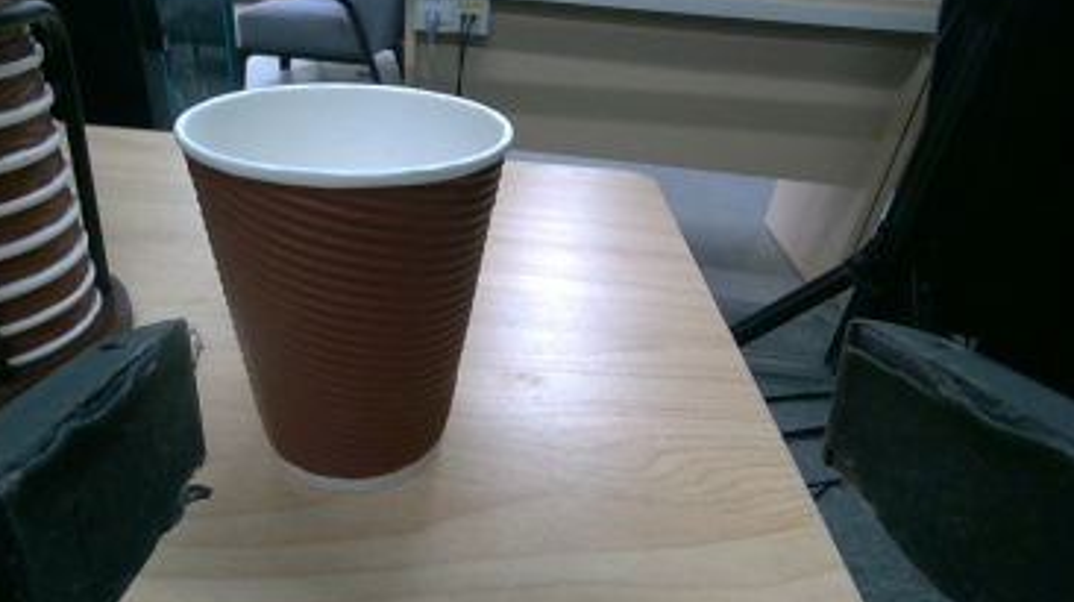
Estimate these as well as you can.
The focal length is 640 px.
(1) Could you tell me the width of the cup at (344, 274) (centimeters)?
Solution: 7.0 cm, roughly.
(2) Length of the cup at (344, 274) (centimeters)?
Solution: Somewhere around 11.9 cm.
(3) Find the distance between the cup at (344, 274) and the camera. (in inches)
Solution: Approximately 6.0 in.
